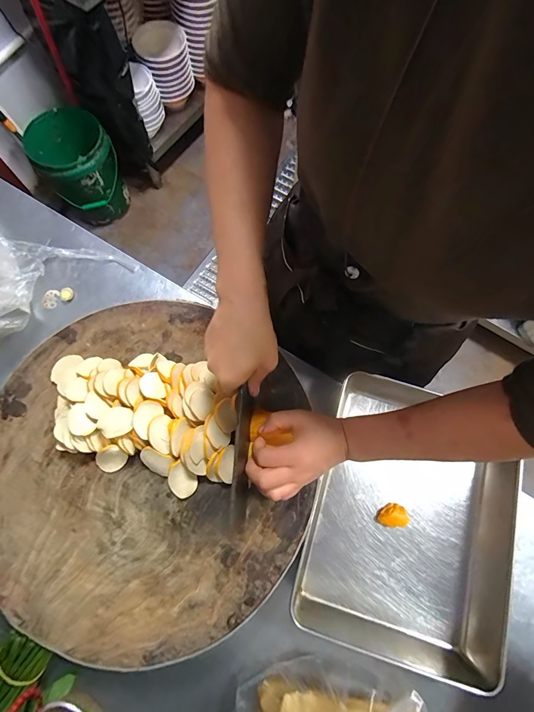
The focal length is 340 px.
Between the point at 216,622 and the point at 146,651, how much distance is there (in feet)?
0.28

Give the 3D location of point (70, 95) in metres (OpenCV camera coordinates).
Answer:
(-0.687, -0.912, 1.183)

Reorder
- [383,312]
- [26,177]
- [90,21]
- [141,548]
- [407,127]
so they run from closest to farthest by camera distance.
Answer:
[407,127] < [383,312] < [141,548] < [90,21] < [26,177]

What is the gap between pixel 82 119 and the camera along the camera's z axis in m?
1.23

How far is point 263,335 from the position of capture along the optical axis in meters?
0.36

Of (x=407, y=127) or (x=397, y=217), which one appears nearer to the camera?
(x=407, y=127)

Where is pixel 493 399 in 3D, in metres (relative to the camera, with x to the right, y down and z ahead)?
(0.222, 0.042, 0.332)

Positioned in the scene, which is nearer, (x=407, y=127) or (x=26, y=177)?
(x=407, y=127)

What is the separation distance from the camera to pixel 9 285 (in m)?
0.52

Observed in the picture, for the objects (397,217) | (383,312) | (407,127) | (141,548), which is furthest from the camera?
(141,548)

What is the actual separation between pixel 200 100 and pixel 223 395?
1.55 meters

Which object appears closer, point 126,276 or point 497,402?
point 497,402

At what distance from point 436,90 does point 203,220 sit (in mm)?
1424

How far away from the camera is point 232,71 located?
0.930 ft

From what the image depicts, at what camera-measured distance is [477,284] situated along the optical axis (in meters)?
0.22

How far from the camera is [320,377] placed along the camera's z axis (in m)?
0.57

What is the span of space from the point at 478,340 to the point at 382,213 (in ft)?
0.95

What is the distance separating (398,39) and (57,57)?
1431 millimetres

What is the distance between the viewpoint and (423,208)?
210 mm

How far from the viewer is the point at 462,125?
0.573 feet

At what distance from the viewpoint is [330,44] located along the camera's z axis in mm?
194

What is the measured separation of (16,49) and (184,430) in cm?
161.1

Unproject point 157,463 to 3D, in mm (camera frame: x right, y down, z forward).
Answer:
(-144, 141, 444)
